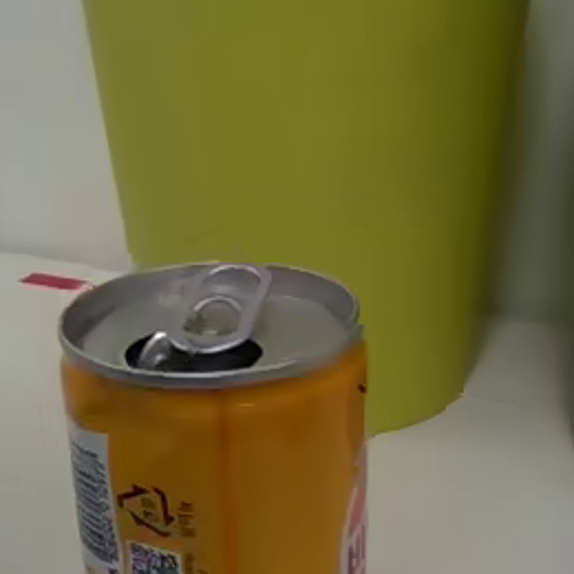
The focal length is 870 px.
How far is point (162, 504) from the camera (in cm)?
13.6
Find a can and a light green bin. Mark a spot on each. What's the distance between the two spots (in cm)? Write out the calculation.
Can: pixel (219, 460), depth ≈ 13.1 cm
Light green bin: pixel (347, 51), depth ≈ 29.8 cm
Offset across the image ≈ 12.1 cm
Depth offset = 29.8 - 13.1 = 16.7 cm
Distance = √(offset across the image² + depth offset²) = √(12.1² + 16.7²) = 20.6 cm
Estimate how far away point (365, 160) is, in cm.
31.8
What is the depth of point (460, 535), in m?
0.309
